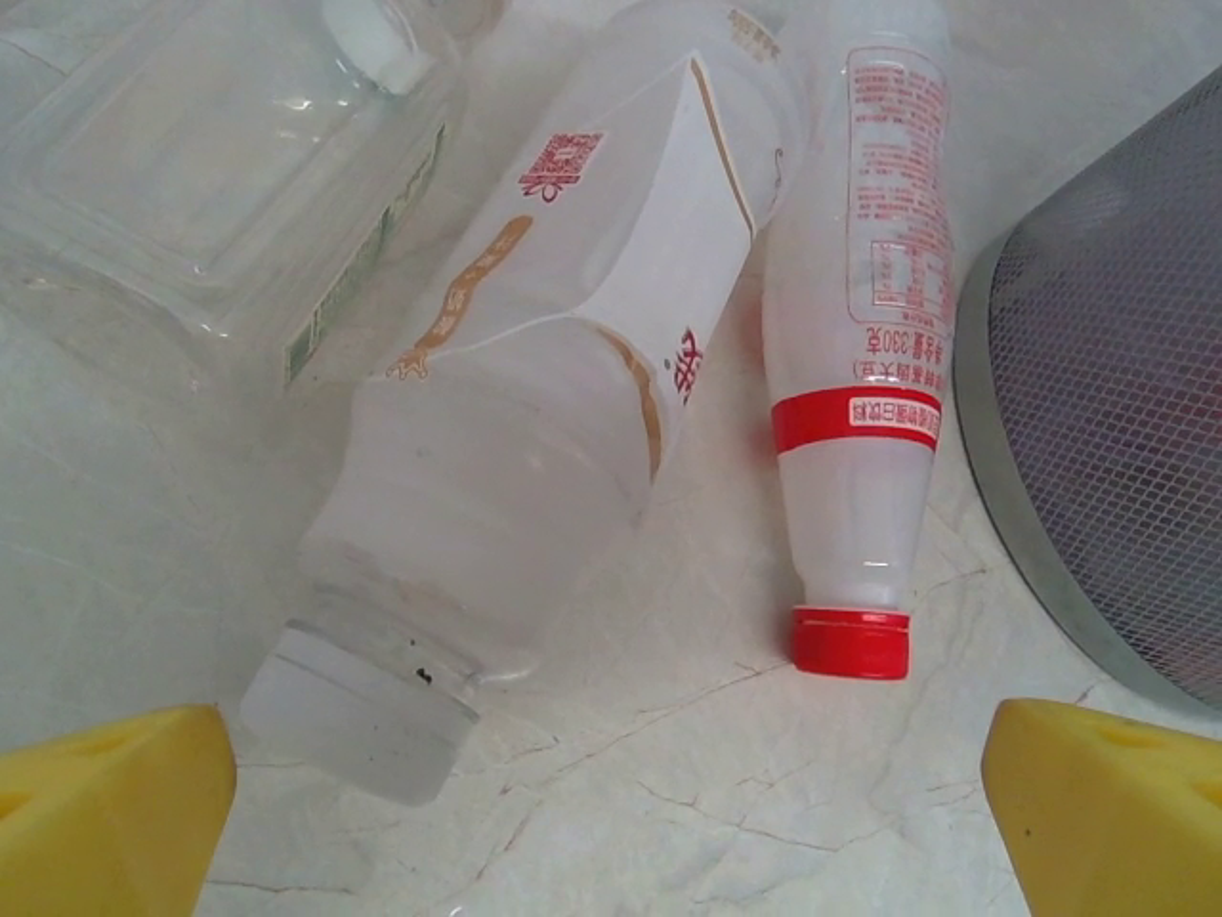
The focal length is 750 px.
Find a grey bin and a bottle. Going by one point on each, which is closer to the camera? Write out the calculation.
Grey bin: pixel (1089, 352), depth ≈ 22.5 cm
Bottle: pixel (516, 428), depth ≈ 13.6 cm
Depths: 13.6 < 22.5
Answer: bottle
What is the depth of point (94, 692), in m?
0.154
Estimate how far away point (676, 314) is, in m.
0.159
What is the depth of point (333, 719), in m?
0.123
